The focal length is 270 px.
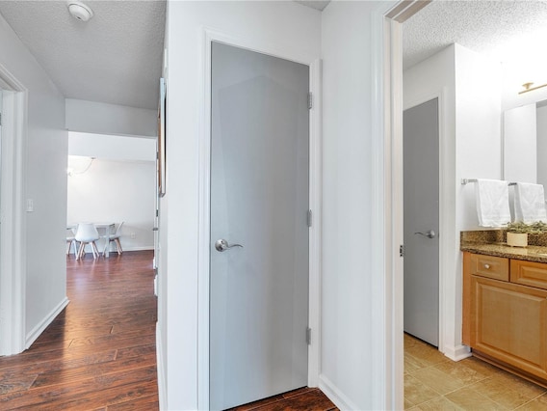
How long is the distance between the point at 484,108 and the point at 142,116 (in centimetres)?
378

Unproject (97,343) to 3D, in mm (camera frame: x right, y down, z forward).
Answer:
(-1511, 1185, 2221)

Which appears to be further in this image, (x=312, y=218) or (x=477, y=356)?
(x=477, y=356)

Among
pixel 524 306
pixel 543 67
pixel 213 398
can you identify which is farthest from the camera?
pixel 543 67

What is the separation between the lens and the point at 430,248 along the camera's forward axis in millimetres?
2348

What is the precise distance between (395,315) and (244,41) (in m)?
1.70

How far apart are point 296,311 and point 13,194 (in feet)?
7.85

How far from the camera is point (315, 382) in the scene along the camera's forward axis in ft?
5.67

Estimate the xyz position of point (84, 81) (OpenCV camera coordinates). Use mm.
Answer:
(-1991, -1299, 2712)

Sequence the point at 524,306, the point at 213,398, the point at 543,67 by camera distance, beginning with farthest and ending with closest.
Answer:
the point at 543,67 > the point at 524,306 > the point at 213,398

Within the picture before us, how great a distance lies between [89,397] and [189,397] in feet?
2.36

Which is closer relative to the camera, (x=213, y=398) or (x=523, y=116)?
(x=213, y=398)

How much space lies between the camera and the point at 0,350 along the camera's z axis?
2.02 meters

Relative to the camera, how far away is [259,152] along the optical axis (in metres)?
1.60

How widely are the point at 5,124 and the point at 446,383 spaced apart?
3.76 meters

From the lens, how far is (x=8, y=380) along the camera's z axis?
172 cm

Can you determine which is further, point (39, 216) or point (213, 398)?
point (39, 216)

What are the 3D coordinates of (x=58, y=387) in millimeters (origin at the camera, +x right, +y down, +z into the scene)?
(-1404, 1182, 1674)

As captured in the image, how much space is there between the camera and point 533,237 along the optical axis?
2.24 metres

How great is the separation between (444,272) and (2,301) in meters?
3.57

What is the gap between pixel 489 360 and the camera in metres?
2.07

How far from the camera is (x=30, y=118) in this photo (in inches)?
87.9

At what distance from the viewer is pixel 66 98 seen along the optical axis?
10.2 feet
